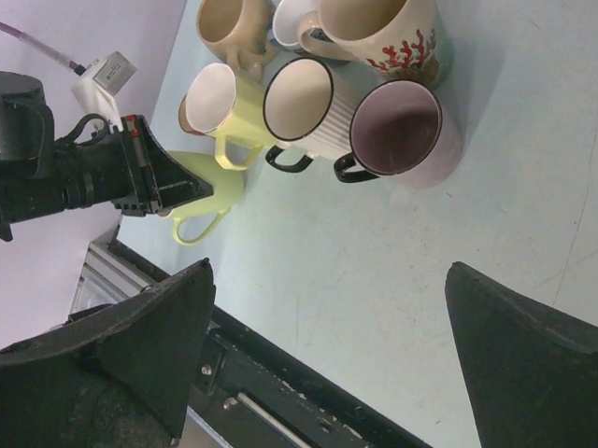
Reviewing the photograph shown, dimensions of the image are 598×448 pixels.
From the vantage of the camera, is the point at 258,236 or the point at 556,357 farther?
the point at 258,236

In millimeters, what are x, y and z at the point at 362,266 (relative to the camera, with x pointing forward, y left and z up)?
(455, -72, -48)

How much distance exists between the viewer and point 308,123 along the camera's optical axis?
424mm

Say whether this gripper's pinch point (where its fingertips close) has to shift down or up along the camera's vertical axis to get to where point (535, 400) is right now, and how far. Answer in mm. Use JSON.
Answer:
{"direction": "down", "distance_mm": 21}

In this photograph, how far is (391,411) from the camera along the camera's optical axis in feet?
1.367

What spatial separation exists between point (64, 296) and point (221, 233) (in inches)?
16.52

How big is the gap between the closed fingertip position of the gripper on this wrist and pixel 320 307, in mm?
343

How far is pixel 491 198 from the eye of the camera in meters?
0.377

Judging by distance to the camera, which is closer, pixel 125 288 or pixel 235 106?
pixel 235 106

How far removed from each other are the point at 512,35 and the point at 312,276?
1.107 feet

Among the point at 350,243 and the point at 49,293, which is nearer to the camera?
the point at 350,243

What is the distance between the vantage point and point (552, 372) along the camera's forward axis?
0.074 m

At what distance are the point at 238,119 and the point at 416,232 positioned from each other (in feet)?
0.763

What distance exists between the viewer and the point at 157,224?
691 millimetres

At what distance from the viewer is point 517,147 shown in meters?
0.367

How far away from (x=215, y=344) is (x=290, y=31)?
416mm

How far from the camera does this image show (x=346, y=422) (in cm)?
44.5

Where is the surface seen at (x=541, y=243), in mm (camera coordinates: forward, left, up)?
(347, -220, -17)

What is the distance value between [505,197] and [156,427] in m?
0.362

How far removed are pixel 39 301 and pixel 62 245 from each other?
113mm

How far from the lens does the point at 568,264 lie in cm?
33.2

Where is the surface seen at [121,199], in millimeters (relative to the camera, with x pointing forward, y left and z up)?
(428, 180, 25)

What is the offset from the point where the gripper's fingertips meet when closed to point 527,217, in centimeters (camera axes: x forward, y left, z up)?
(20.7, -20.1, 2.4)

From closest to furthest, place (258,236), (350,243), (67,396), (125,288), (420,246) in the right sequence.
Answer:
(67,396) < (420,246) < (350,243) < (258,236) < (125,288)

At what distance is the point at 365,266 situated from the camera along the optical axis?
1.481 ft

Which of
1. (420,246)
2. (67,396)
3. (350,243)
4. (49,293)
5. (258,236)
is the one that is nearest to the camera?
(67,396)

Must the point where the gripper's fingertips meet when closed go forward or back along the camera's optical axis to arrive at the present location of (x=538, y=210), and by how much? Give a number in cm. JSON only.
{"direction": "forward", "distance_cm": 20.2}
